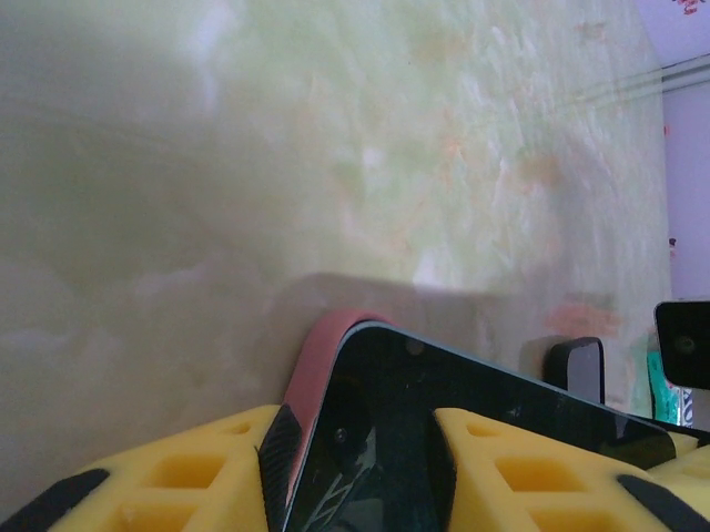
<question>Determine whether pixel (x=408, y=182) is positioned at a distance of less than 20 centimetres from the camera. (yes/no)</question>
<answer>Yes.</answer>
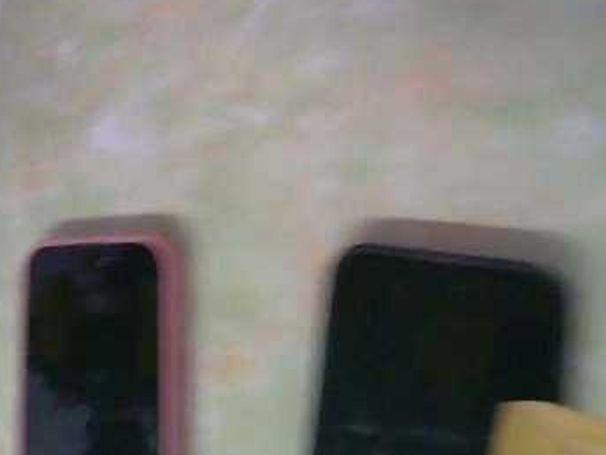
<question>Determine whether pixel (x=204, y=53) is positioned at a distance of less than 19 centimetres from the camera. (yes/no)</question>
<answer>No.</answer>
